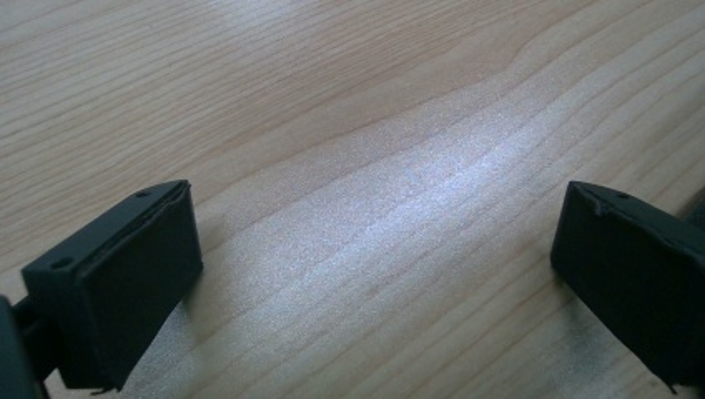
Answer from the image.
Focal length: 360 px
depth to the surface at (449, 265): 9.7 centimeters
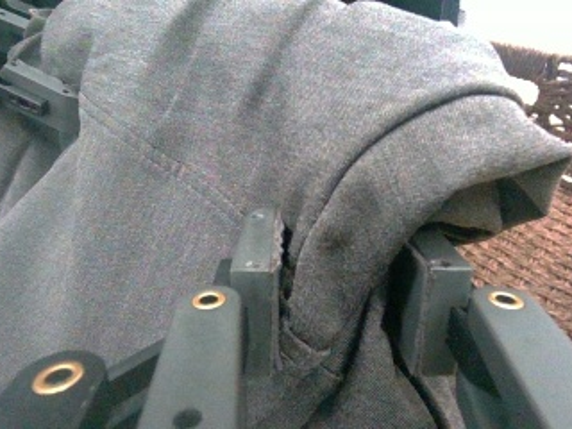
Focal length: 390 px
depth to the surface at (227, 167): 10.7 centimeters
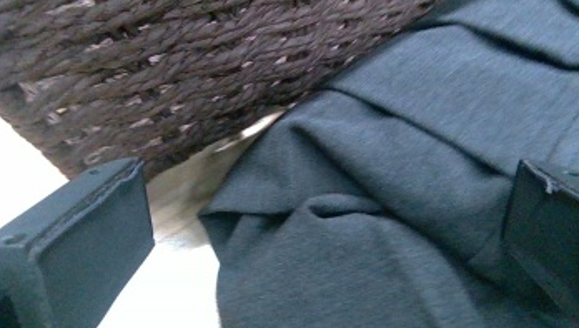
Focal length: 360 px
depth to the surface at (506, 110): 11.9 centimeters
